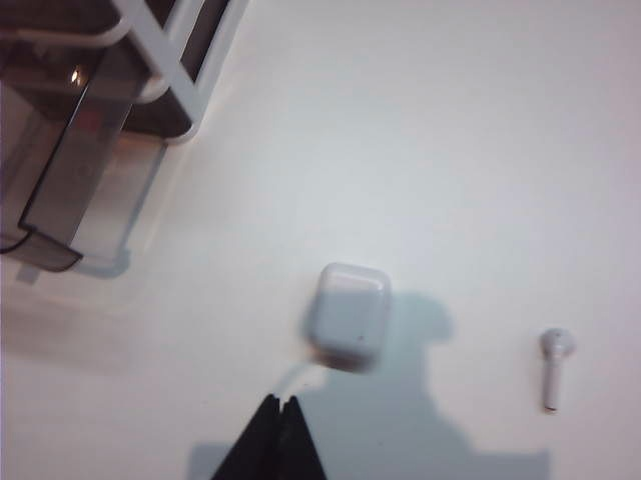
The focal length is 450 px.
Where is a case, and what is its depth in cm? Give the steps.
Pixel: (349, 312)
Edges: (335, 369), (359, 266)
Size in pixels = √((359 - 335)² + (369 - 266)²) = 106 px
Real size ≈ 6.3 cm
Depth = focal length · real size / size in pixels = 450 · 6.3 / 106 = 26.7 cm
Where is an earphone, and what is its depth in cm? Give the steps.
Pixel: (553, 369)
Edges: (557, 328), (557, 410)
Size in pixels = 410 - 328 = 82 px
Real size ≈ 4.5 cm
Depth = focal length · real size / size in pixels = 450 · 4.5 / 82 = 24.7 cm
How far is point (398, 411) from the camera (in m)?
0.258
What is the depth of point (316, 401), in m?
0.264
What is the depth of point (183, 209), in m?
0.323
